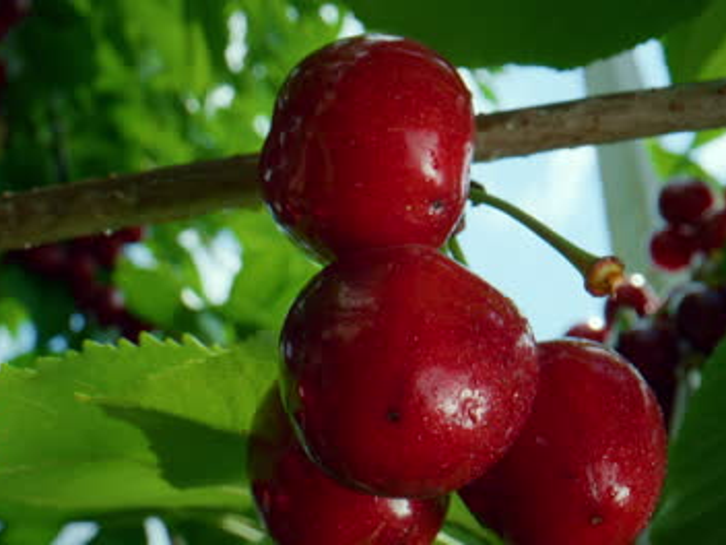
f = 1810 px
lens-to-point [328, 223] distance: 18.0 centimetres
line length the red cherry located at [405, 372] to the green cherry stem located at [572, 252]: 2.5 centimetres
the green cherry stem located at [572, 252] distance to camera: 18.2 centimetres
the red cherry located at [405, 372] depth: 16.7 centimetres
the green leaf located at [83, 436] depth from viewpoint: 21.8 centimetres
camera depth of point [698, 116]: 19.7 centimetres
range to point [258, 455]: 19.0 centimetres
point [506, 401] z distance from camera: 17.2 centimetres
